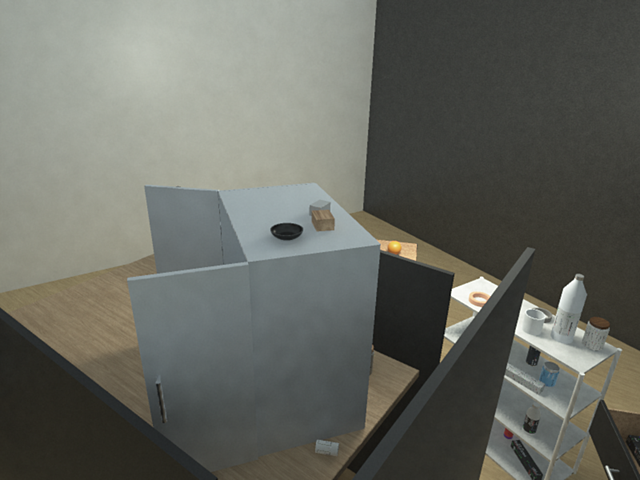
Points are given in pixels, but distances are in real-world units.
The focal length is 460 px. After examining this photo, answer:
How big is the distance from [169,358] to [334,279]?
16.15 inches

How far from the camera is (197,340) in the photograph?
1012 mm

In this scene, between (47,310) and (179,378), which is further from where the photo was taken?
(47,310)

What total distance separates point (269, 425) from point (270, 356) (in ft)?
0.735

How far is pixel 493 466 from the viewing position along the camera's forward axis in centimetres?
227.8

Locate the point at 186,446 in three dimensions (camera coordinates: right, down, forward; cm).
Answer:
(-32.8, 50.8, 112.5)

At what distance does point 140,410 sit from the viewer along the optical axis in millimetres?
1377

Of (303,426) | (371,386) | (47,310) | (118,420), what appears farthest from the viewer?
(47,310)

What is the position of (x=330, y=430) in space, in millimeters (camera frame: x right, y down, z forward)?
(28, 535, 1285)

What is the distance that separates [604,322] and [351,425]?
126.4cm

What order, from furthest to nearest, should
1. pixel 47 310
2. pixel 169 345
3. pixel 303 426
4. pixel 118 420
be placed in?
1. pixel 47 310
2. pixel 303 426
3. pixel 169 345
4. pixel 118 420

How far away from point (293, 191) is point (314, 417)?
0.661 metres

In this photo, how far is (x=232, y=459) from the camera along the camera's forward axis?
119.4cm

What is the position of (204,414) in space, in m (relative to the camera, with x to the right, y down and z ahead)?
(-0.279, 0.423, 1.104)

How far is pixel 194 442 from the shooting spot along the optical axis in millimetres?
1127

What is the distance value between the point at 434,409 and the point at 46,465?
124.2cm

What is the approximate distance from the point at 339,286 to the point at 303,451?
50.7cm

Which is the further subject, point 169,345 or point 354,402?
point 354,402

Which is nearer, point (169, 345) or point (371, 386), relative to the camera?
point (169, 345)

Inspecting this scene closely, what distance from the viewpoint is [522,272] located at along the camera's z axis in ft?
3.733

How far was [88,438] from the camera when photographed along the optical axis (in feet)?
3.365

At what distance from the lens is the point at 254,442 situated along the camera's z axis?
1195mm

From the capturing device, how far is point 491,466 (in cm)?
227.3
